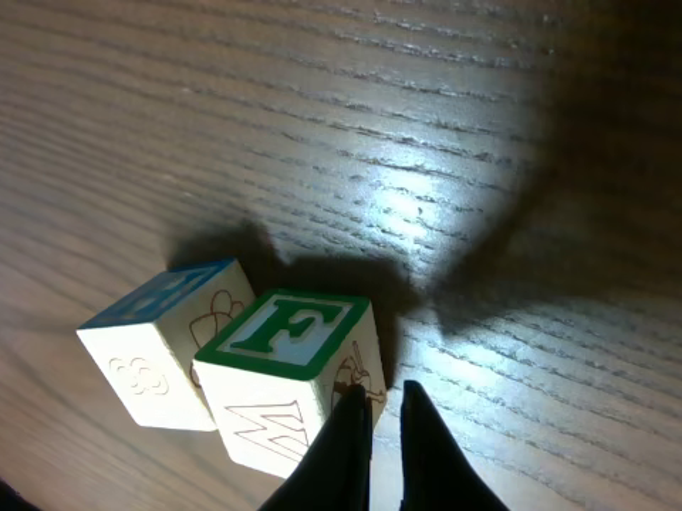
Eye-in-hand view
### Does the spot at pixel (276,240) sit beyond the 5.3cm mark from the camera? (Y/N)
Y

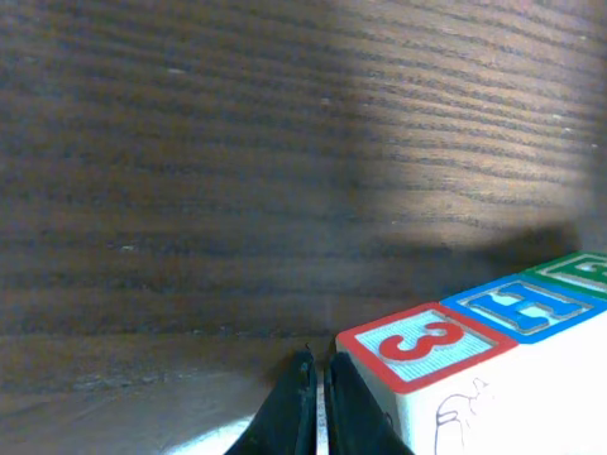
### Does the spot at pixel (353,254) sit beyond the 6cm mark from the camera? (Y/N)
Y

